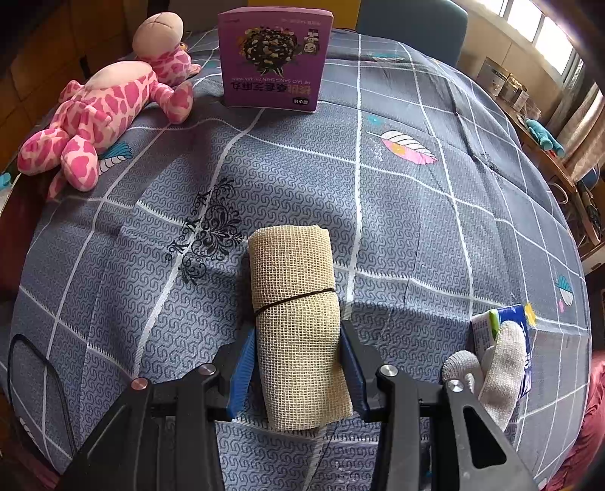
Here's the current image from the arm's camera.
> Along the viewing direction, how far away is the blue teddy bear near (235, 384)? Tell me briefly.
I don't see the blue teddy bear anywhere in the frame.
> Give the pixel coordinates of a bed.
(416, 227)
